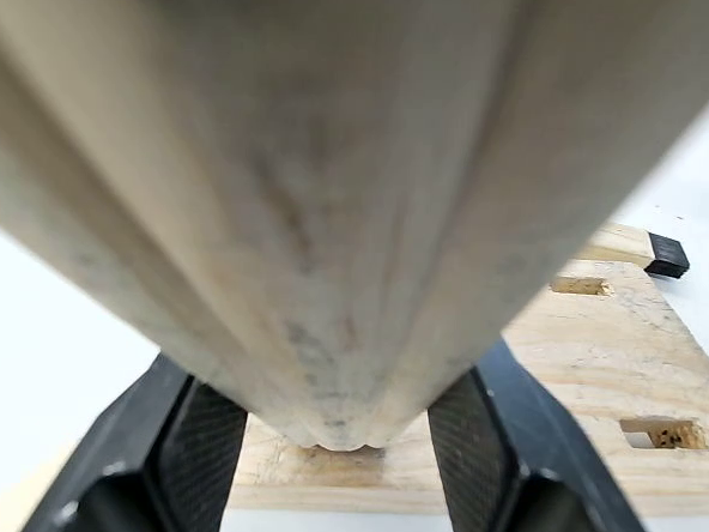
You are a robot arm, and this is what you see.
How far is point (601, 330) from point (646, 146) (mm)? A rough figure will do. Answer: Estimated: 134 millimetres.
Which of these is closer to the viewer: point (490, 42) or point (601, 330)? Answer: It's point (490, 42).
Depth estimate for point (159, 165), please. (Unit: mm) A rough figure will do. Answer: Looks like 31 millimetres.
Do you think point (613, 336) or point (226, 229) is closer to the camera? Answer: Point (226, 229) is in front.
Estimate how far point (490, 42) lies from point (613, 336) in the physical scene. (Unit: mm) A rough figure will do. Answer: About 151 millimetres.
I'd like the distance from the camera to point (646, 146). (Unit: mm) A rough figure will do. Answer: Around 33 millimetres.
